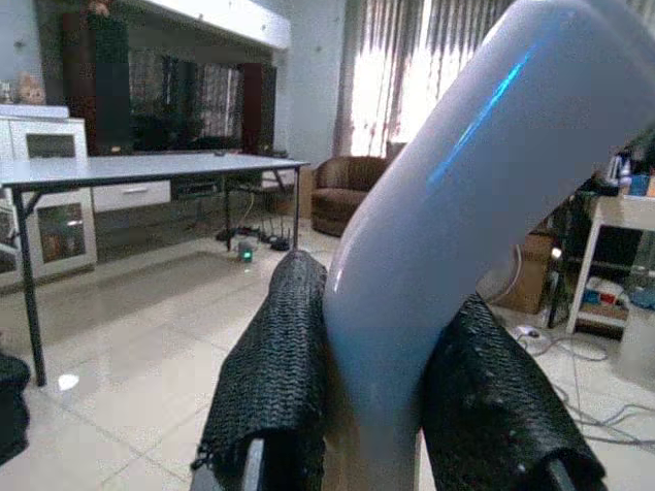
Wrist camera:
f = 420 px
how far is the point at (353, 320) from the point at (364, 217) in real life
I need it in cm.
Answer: 1.8 centimetres
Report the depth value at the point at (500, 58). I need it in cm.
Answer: 6.3 centimetres
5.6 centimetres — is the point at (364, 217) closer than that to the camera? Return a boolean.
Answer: false
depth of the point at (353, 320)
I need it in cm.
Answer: 7.1 centimetres
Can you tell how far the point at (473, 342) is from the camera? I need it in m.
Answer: 0.064 metres
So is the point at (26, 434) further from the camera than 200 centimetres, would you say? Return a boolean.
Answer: false
